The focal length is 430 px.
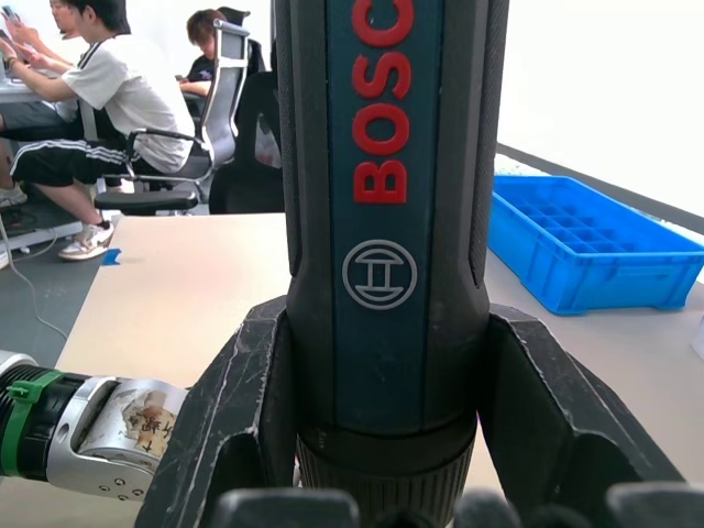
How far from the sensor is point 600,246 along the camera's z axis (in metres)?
0.627

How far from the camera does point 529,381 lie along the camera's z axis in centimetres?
6.3

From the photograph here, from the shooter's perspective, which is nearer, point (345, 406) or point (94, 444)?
point (345, 406)

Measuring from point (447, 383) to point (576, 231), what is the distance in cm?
67.7

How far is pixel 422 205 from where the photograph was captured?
6.3 cm

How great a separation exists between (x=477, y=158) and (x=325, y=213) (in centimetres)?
2.4

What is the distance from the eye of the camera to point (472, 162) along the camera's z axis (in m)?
0.063

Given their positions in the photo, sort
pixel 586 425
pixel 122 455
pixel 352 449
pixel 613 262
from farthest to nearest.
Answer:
pixel 613 262 → pixel 122 455 → pixel 352 449 → pixel 586 425

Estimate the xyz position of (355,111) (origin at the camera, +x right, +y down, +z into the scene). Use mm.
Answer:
(0, -21, 61)

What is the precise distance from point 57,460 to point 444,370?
0.214m

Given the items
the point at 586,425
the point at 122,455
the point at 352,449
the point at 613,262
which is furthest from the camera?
the point at 613,262

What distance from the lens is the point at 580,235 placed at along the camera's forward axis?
2.159 feet

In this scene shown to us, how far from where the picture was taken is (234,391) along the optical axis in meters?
0.060

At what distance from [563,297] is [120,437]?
46.7 cm

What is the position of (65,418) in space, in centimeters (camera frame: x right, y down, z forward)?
(-13.8, 7.7, 20.5)

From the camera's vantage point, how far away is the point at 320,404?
3.06 inches

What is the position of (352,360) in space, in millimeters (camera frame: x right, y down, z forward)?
(0, 17, 72)

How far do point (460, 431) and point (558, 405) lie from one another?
27 millimetres

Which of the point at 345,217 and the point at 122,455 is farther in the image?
the point at 122,455

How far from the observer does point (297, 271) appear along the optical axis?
7.2 centimetres

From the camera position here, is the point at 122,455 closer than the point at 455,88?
No

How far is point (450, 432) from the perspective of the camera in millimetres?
78
